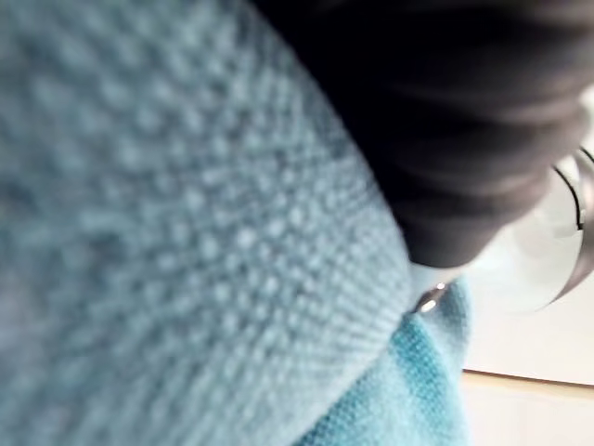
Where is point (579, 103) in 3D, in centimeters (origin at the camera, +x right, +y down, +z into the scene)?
(4.5, -2.1, 4.6)

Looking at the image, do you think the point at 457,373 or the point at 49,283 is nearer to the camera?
the point at 49,283

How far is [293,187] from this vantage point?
0.054m

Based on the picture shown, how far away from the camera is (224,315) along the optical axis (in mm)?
48

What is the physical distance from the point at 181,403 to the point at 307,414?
0.103 feet

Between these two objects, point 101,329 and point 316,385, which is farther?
point 316,385

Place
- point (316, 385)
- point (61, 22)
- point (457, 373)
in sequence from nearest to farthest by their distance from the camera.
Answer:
point (61, 22)
point (316, 385)
point (457, 373)

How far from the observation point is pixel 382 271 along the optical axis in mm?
53

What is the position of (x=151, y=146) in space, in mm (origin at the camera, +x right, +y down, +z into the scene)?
(-23, -13, 43)

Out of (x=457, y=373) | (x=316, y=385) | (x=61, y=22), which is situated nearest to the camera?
(x=61, y=22)

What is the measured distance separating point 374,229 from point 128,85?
4.4 cm

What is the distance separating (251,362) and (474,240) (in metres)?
0.052

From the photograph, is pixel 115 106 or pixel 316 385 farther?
pixel 316 385

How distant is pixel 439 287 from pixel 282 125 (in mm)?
60

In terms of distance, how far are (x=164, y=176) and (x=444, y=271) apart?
63 millimetres

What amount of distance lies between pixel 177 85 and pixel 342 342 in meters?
0.056

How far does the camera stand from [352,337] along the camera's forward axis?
0.061 metres

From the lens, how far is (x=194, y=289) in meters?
0.046

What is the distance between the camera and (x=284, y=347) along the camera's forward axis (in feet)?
0.182

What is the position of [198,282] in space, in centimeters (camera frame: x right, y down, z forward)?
(-1.8, 0.8, 4.6)

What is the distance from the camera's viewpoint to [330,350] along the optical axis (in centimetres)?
6.0

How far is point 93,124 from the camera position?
0.039m

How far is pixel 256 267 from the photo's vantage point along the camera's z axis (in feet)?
0.167
